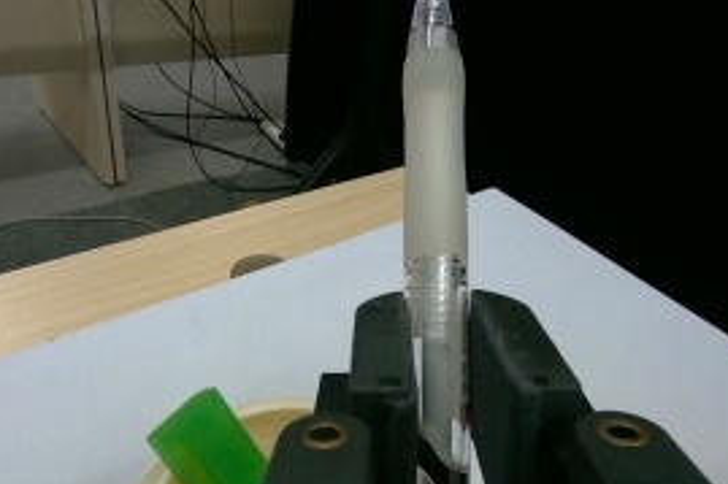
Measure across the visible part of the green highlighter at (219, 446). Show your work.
Real span ≈ 2.3 cm
Endpoints: (177, 477), (245, 428)
Span in the image = √((245 - 177)² + (477 - 428)²) = 84 px
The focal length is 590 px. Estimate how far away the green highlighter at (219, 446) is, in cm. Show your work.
Depth = focal length × real span / span in the image = 590 × 2.3 / 84 = 16.2 cm
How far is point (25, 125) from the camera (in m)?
1.856
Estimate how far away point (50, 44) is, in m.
1.365
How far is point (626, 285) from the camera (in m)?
0.477
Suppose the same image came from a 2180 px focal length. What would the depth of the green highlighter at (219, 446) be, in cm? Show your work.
Depth = focal length × real span / span in the image = 2180 × 2.3 / 84 = 59.7 cm
